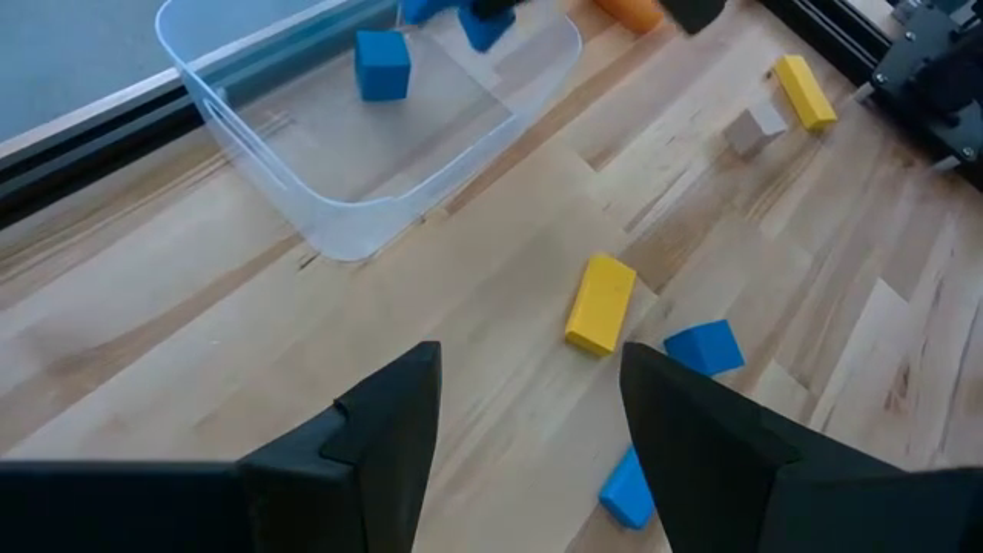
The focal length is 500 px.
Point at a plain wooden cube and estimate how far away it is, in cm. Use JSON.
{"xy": [759, 125], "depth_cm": 39.2}
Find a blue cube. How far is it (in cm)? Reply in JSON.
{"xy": [380, 45], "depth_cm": 30.8}
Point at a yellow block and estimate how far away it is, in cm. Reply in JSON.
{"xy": [599, 309], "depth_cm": 30.6}
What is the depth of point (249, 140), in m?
0.226
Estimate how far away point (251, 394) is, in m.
0.247
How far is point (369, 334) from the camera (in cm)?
27.5
